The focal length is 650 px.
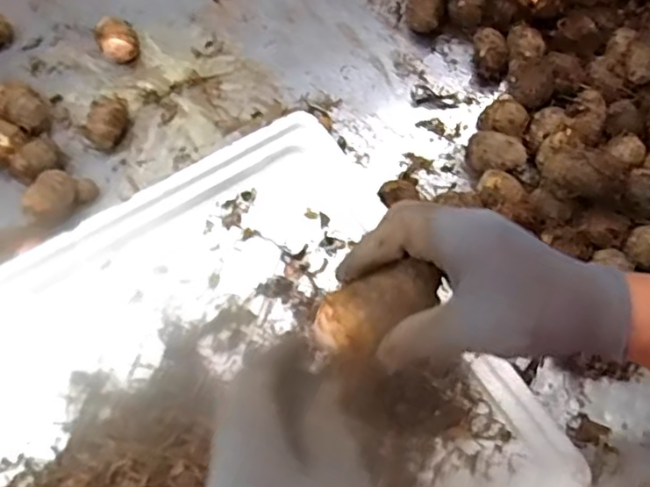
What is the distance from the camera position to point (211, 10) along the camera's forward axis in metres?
0.692

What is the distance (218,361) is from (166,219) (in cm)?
13.4

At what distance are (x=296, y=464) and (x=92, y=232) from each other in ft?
1.064

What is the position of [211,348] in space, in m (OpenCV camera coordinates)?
(-0.082, 0.076, 0.516)

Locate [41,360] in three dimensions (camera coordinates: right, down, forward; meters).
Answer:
(-0.207, 0.083, 0.527)

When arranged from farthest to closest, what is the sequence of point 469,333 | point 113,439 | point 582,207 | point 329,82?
1. point 329,82
2. point 582,207
3. point 113,439
4. point 469,333

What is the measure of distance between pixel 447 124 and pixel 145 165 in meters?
0.289

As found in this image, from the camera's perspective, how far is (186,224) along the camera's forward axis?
568mm

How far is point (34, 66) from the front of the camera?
2.188 feet

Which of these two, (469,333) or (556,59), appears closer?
(469,333)

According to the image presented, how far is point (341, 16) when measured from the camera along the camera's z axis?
67.8 cm

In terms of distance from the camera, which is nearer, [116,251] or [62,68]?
[116,251]

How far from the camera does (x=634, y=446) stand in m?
0.482

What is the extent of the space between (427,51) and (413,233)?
379 millimetres

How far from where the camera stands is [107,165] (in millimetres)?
620

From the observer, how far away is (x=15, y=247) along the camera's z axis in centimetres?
56.7

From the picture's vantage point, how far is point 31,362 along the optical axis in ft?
1.729

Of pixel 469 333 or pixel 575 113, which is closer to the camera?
pixel 469 333

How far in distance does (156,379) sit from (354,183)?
225 millimetres

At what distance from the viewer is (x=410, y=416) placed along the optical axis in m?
0.476

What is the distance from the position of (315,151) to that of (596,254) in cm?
25.7

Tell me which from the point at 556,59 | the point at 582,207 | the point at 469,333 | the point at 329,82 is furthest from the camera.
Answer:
the point at 329,82

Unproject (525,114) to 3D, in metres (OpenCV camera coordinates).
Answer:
(0.184, -0.119, 0.566)
